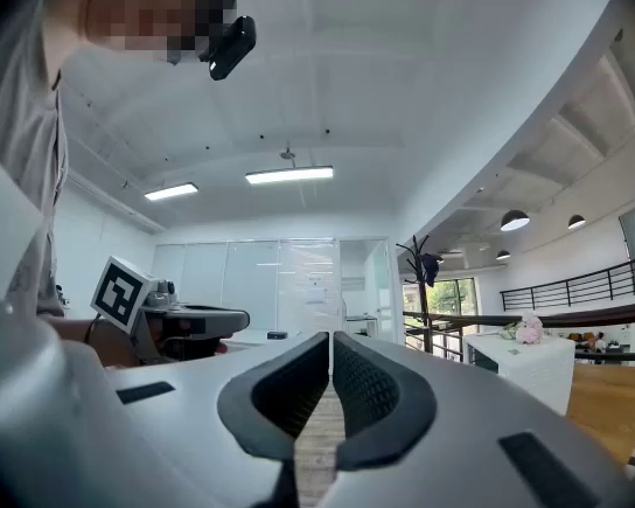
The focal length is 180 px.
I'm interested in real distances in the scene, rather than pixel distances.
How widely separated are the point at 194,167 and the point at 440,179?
413.6 centimetres

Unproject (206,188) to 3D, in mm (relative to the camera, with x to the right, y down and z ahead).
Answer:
(-2493, -1422, 3481)

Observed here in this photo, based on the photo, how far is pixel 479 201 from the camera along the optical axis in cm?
331.6

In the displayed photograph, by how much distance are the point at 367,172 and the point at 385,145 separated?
0.618 meters

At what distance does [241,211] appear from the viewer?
358.0cm

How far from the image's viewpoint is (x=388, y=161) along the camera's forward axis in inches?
107.46

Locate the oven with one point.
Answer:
(528, 360)

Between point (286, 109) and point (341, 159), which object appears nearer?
point (286, 109)

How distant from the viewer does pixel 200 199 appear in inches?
144.69

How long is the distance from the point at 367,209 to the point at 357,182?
572 mm

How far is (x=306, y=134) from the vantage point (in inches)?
97.40

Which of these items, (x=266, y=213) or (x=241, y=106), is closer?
(x=241, y=106)

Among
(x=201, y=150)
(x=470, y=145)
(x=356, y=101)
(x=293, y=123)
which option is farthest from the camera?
(x=201, y=150)

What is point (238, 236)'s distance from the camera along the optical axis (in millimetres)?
3409

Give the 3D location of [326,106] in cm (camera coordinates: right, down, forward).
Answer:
(8.2, -204.5, 201.9)

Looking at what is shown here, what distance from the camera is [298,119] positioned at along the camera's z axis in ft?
7.330

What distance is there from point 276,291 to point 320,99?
3054 mm

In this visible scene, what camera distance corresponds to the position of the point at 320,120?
7.318 ft
